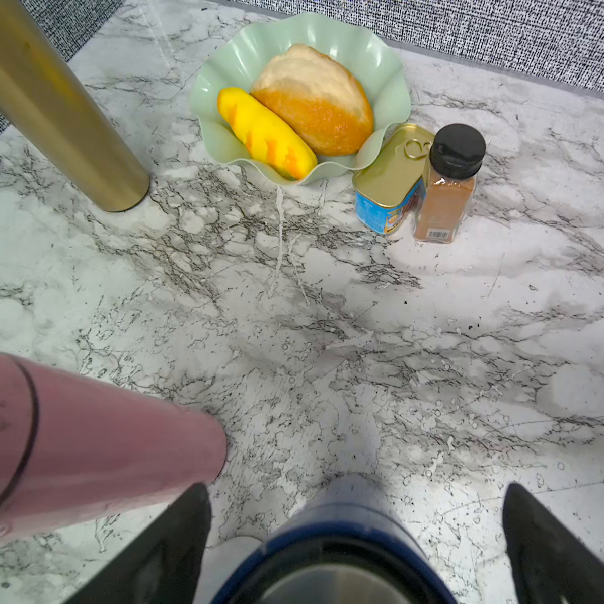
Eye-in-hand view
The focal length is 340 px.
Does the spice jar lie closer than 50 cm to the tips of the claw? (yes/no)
yes

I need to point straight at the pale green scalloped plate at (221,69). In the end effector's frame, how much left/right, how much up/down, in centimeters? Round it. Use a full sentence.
The sideways and vertical offset from the gripper's axis to the pale green scalloped plate at (221,69) is 14 cm to the left and 14 cm up.

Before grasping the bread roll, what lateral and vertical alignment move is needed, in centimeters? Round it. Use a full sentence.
In the plane normal to the approach direction, the tool must move to align with the bread roll by 3 cm to the left and 11 cm up.

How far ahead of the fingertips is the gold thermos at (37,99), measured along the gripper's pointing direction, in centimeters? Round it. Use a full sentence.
The remaining forward travel before the fingers are even with the gold thermos at (37,99) is 24 cm.

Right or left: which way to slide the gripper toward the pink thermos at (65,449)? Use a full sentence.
Horizontally, the pink thermos at (65,449) is offset from the gripper to the left.

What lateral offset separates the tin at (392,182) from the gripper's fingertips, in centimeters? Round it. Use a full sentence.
With respect to the gripper tips, the lateral displacement of the tin is 4 cm to the right.

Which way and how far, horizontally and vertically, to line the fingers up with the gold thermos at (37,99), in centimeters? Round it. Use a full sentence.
The end effector points straight at the gold thermos at (37,99) after shifting 24 cm to the left and 11 cm up.

